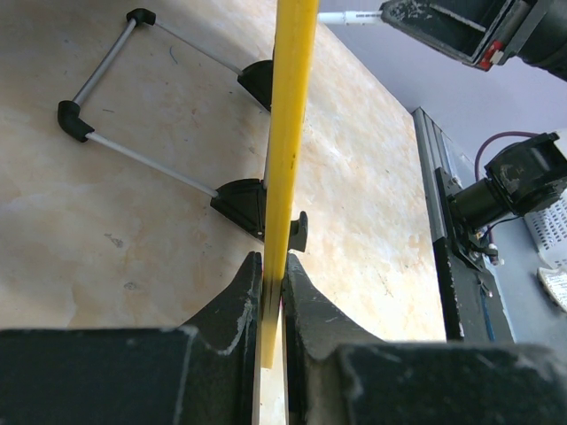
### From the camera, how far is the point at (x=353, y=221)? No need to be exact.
It's 15 inches away.

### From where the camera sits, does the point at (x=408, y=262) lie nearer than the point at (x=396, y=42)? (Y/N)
Y

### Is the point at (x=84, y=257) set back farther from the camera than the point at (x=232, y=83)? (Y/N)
N

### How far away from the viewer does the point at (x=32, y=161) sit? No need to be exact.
Looks like 7 inches.

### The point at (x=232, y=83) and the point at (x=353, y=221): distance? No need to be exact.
Looks like 7 inches.

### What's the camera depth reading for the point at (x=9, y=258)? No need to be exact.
Roughly 6 inches from the viewpoint.

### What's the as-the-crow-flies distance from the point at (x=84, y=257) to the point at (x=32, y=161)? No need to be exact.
About 2 inches.

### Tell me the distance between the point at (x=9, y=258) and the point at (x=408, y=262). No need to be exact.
Looks like 14 inches.

